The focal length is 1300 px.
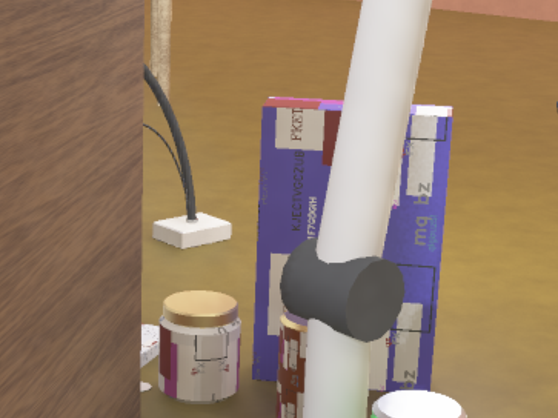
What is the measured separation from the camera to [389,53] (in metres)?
1.06

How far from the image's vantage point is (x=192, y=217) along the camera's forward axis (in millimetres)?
1839

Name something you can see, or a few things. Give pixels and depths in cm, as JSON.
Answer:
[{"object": "jar", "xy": [199, 348], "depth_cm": 127.2}]

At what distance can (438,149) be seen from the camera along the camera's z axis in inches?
50.27

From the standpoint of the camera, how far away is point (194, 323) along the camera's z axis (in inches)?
49.95
